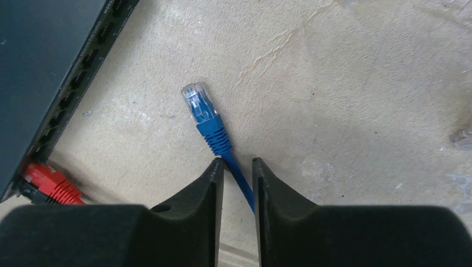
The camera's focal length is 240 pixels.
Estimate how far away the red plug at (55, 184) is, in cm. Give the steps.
True span ≈ 1.5 cm
Edge pixels: (49, 196), (62, 174)
Span in the image = √((62 - 49)² + (196 - 174)²) = 26 px
Depth = focal length · true span / span in the image = 240 · 1.5 / 26 = 13.8 cm
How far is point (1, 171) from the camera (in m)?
0.140
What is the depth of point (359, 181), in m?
0.151
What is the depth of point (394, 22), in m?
0.119
